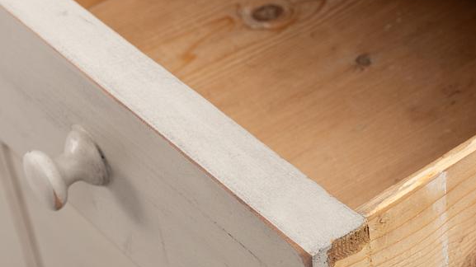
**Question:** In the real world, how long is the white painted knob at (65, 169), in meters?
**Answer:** about 0.045 meters

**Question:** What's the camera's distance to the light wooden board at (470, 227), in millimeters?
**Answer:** about 938 millimeters

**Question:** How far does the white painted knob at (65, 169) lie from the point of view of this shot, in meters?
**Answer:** about 1.019 meters

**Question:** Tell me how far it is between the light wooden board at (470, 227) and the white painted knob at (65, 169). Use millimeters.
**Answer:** about 243 millimeters

